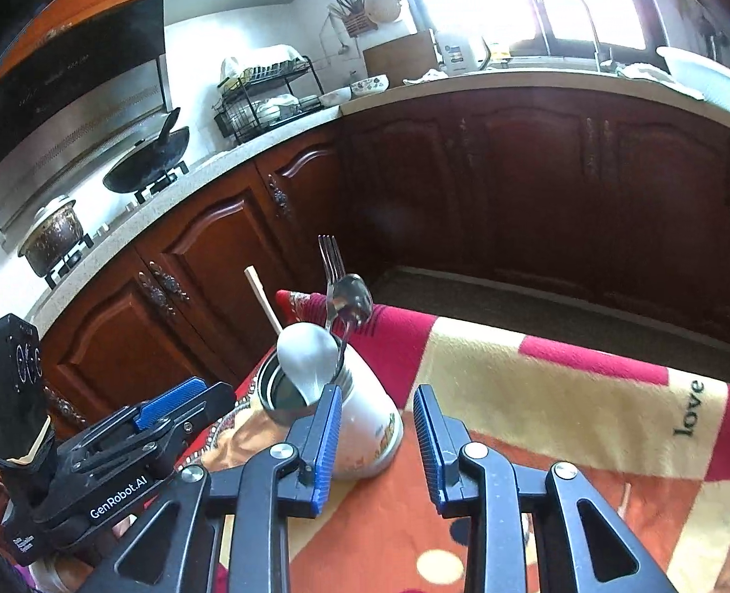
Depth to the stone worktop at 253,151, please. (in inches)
about 28.3 in
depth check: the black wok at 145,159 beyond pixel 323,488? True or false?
true
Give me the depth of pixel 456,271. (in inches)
about 44.9 in
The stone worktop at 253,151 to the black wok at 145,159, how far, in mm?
about 331 mm
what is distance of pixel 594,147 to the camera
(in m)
about 0.522 m
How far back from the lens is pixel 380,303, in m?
about 1.225 m
